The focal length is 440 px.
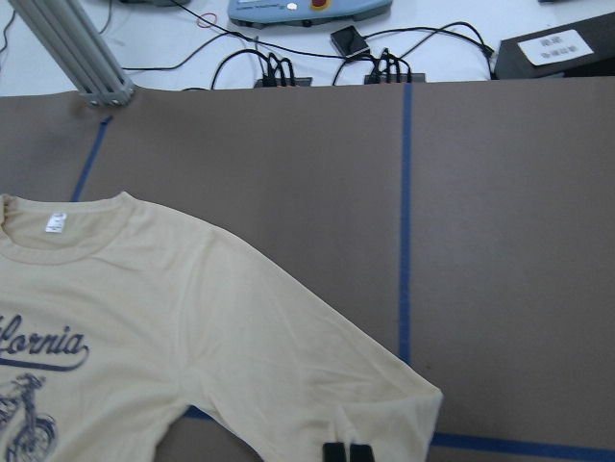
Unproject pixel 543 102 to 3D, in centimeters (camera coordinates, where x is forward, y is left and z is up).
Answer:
(51.1, -27.0, 14.6)

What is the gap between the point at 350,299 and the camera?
0.433m

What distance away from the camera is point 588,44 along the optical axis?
1.870 ft

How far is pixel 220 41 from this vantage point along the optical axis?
0.814m

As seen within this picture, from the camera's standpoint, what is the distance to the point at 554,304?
1.318 feet

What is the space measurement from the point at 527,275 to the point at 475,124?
188 millimetres

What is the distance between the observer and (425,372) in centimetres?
39.1

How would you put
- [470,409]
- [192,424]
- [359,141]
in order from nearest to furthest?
1. [470,409]
2. [192,424]
3. [359,141]

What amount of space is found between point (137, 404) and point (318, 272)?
0.688ft

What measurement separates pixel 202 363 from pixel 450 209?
0.960 ft

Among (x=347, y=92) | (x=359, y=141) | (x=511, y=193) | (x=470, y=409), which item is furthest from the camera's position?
(x=347, y=92)

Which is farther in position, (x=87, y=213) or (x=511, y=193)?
(x=87, y=213)

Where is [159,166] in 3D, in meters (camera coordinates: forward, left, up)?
(0.552, 0.185, 0.078)

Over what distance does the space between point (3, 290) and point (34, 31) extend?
0.300 metres

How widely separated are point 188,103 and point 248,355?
0.354 m

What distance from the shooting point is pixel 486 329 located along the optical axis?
40.0 cm

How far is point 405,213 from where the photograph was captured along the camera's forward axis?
0.469 meters

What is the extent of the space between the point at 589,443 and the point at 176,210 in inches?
17.82

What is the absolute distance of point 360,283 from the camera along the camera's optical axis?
0.439m

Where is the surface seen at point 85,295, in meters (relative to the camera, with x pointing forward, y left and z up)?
(0.478, 0.241, -0.071)

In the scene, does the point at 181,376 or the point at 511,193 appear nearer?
the point at 181,376

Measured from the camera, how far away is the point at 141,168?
554 millimetres

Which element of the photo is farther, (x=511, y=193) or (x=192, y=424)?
(x=511, y=193)
